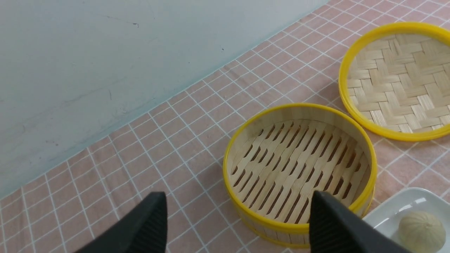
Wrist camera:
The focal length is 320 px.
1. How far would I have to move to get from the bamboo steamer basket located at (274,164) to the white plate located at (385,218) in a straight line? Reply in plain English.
Approximately 6.9 in.
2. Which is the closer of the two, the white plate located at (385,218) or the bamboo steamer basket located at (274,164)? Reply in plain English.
Looks like the white plate.
